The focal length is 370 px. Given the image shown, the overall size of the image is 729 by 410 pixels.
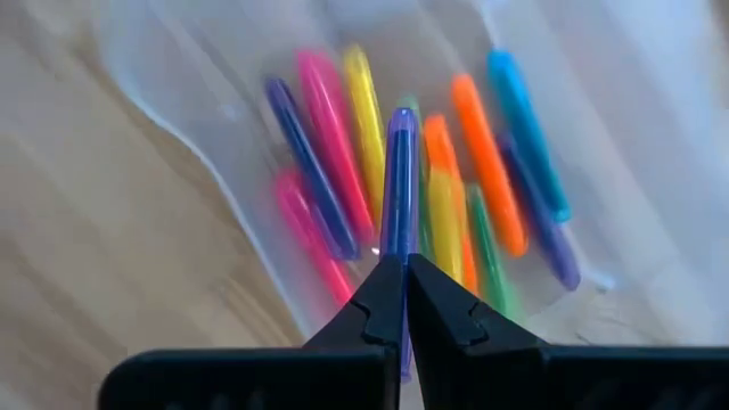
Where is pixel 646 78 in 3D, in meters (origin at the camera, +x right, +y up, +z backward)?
(0.134, 0.062, -0.178)

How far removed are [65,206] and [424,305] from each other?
17.4cm

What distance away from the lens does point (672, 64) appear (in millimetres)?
178

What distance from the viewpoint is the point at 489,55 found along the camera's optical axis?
0.165 meters

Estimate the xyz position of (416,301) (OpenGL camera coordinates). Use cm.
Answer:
(1.0, -2.2, -8.5)

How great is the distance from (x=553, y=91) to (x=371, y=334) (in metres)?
0.162

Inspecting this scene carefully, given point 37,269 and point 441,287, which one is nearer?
point 441,287

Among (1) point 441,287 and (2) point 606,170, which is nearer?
(1) point 441,287

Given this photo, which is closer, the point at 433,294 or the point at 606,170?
the point at 433,294

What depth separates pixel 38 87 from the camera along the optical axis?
156 mm

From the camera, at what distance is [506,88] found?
16.5 cm

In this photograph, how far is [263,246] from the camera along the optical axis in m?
0.177

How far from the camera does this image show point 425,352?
3.13 inches

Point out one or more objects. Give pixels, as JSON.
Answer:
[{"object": "purple highlighter", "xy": [398, 181]}]

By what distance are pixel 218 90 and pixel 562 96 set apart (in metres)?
0.160

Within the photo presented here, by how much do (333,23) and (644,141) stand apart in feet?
0.534

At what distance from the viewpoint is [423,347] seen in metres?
0.081

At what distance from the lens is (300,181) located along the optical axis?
166 millimetres
